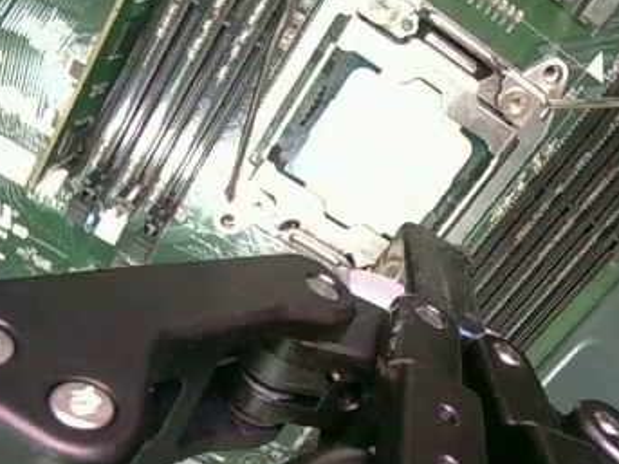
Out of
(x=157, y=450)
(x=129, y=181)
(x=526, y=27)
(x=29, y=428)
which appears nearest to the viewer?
(x=29, y=428)

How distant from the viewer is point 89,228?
0.247 m

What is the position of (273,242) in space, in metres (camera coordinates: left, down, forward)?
(0.012, 0.004, 0.243)

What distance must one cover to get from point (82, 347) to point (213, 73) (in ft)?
0.508

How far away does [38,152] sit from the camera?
0.783 ft

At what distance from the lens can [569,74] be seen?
0.699 ft

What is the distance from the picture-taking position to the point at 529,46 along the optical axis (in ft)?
0.693

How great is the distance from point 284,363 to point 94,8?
6.01 inches

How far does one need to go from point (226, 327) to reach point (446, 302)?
2.21 inches

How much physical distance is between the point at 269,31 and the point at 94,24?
0.169 feet

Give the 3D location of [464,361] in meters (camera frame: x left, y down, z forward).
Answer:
(-0.028, 0.023, 0.124)

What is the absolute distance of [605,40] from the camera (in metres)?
0.209

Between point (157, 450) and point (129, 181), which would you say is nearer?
point (157, 450)

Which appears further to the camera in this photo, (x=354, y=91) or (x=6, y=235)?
(x=6, y=235)

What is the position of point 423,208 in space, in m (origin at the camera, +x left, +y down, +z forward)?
(-0.036, -0.007, 0.226)

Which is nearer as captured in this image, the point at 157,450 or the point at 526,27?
the point at 157,450

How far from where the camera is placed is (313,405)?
111mm

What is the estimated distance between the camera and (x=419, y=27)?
8.25 inches

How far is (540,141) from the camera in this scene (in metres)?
0.221

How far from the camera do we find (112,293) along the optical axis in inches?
3.49

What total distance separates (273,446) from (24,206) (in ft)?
0.408

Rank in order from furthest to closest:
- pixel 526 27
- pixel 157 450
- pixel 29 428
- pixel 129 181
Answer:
1. pixel 129 181
2. pixel 526 27
3. pixel 157 450
4. pixel 29 428

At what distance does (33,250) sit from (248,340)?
176 millimetres
